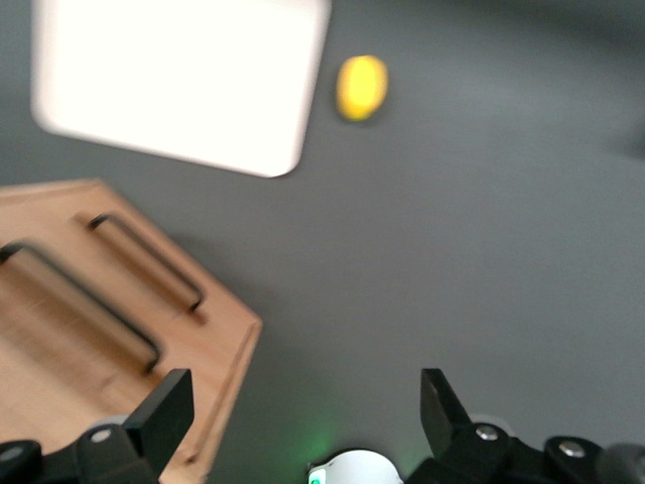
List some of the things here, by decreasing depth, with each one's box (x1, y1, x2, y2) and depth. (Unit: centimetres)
white tray: [32, 0, 331, 176], 55.6 cm
yellow lemon: [337, 55, 388, 121], 53.1 cm
wooden drawer box: [0, 180, 261, 483], 35.9 cm

